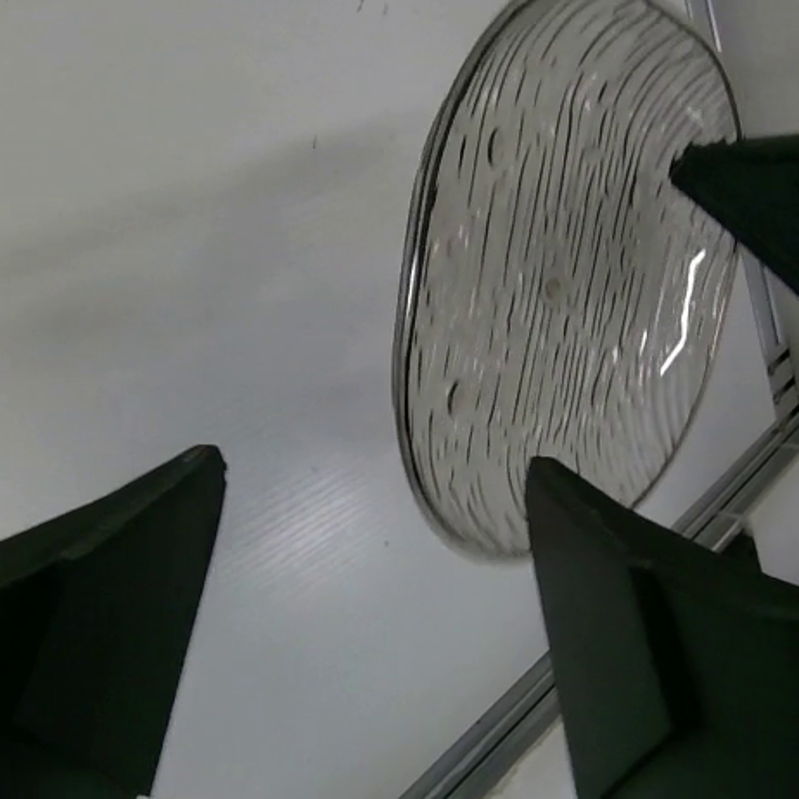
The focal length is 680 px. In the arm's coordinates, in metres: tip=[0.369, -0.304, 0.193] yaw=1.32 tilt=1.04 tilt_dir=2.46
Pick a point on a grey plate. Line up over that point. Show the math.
Grey plate: pixel (568, 281)
Where the gripper would land: (148, 433)
Offset right in the image ≈ 0.062 m
Offset up in the image ≈ 0.048 m
Image right, in the arm's axes = (cos(yaw), sin(yaw)) = (cos(1.32), sin(1.32)) = (0.248, 0.969)
Image up, in the arm's axes = (-sin(yaw), cos(yaw)) = (-0.969, 0.248)
Move = offset right * image right + offset up * image up = 0.062 * (0.248, 0.969) + 0.048 * (-0.969, 0.248) = (-0.031, 0.072) m
Target = tip + move = (0.369, -0.304) + (-0.031, 0.072) = (0.338, -0.232) m
Length of the move = sqrt((-0.031)^2 + 0.072^2) = 0.078 m
Lined up before the move (within 0.02 m)? 0.078 >= 0.02, so no
